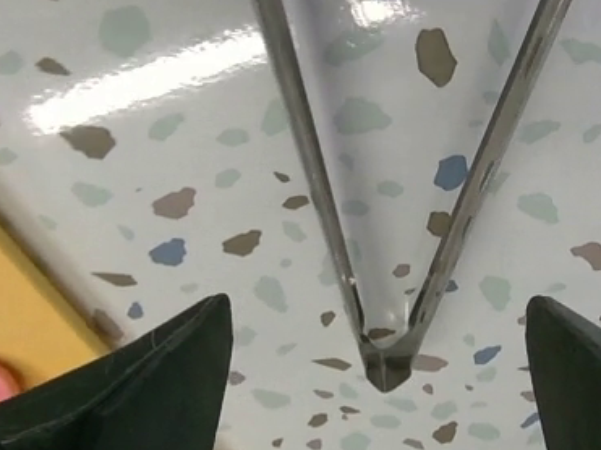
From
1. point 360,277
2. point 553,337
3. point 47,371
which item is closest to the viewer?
point 553,337

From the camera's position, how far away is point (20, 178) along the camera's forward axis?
25.9 cm

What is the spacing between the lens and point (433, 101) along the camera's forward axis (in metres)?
0.215

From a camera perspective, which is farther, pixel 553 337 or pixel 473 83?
pixel 473 83

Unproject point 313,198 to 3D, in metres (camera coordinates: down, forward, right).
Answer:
(-0.010, 0.246, 0.005)

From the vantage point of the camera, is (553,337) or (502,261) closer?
(553,337)

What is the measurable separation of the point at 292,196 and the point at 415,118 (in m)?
0.057

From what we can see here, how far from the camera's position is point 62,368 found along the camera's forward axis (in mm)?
326

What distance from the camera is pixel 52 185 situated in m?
0.259

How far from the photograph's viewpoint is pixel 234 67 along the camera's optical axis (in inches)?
8.57

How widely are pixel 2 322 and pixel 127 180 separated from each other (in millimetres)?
109

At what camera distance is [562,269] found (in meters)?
0.253

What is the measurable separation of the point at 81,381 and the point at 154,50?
145mm

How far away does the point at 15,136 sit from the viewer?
24.7cm

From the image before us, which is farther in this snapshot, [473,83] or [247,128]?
[247,128]

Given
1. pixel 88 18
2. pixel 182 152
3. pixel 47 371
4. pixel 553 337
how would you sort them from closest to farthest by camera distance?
1. pixel 553 337
2. pixel 88 18
3. pixel 182 152
4. pixel 47 371

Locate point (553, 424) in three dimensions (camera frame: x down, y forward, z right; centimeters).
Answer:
(4.0, 12.0, 5.0)

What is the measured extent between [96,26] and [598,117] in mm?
170

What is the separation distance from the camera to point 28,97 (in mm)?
236

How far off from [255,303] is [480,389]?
0.119 meters

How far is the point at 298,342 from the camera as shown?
0.299 metres

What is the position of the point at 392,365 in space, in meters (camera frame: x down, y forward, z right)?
(0.067, 0.299, 0.044)

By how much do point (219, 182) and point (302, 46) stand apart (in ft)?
0.212
